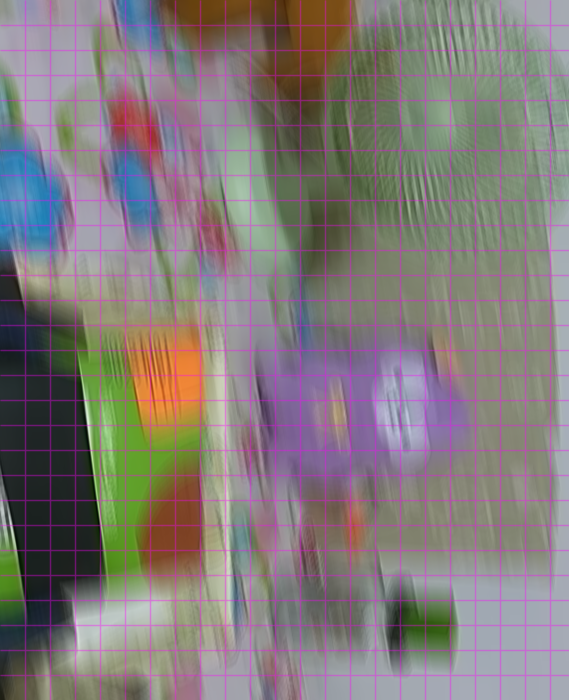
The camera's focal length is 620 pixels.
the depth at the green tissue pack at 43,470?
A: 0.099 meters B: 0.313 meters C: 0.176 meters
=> A
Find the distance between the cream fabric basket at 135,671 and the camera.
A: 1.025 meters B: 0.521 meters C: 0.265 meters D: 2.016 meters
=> C
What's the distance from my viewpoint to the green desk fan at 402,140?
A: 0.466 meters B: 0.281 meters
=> A
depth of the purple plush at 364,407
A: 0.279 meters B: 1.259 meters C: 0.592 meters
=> C
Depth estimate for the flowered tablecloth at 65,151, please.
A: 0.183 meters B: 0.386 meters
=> B
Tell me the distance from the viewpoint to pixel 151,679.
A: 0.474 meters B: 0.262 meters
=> B
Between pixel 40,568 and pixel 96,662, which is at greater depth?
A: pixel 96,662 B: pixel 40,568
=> A
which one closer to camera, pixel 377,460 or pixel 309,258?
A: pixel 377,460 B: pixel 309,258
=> A
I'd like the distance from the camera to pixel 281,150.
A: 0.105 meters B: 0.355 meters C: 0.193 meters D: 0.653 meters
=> D
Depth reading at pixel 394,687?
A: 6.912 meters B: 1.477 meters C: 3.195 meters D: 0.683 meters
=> D
